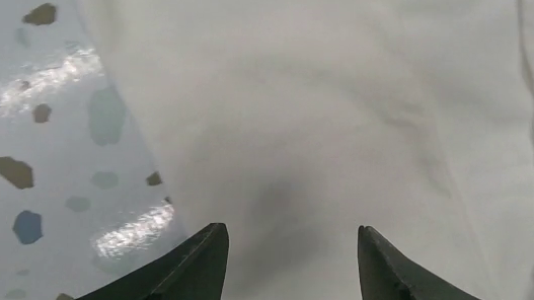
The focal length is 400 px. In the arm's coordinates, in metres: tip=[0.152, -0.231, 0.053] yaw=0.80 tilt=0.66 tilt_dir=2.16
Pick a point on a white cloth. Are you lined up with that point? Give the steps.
White cloth: pixel (319, 87)
Where the gripper would land if it went straight down: (280, 201)
Error right in the picture ≈ 0.018 m
Error up in the picture ≈ 0.054 m
Picture right, in the arm's axes = (cos(yaw), sin(yaw)) = (cos(0.80), sin(0.80)) = (0.697, 0.717)
Picture up, in the arm's axes = (-sin(yaw), cos(yaw)) = (-0.717, 0.697)
Move = error right · picture right + error up · picture up = 0.018 · (0.697, 0.717) + 0.054 · (-0.717, 0.697) = (-0.026, 0.051) m
New position = tip + move = (0.152, -0.231) + (-0.026, 0.051) = (0.126, -0.180) m
Distance to move = √((-0.026)² + 0.051²) = 0.057 m
Lined up (within 0.02 m)? 0.057 ≥ 0.02, so no
